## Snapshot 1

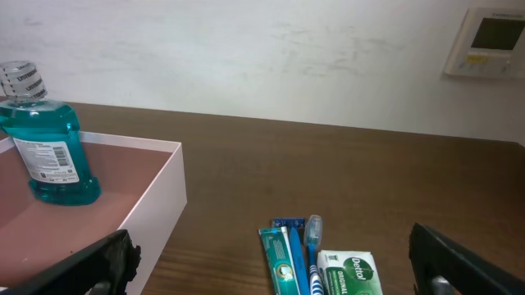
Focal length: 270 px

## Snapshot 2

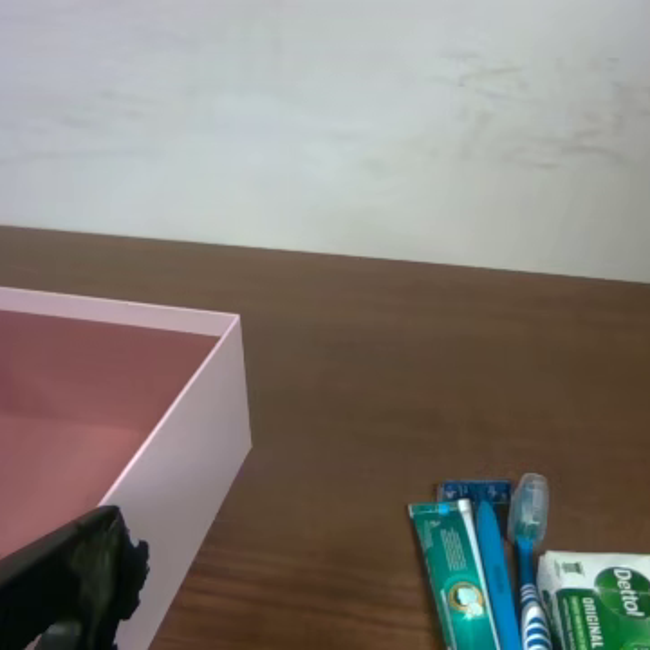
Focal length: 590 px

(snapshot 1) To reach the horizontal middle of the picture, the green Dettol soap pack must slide left.
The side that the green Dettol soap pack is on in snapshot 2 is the right.
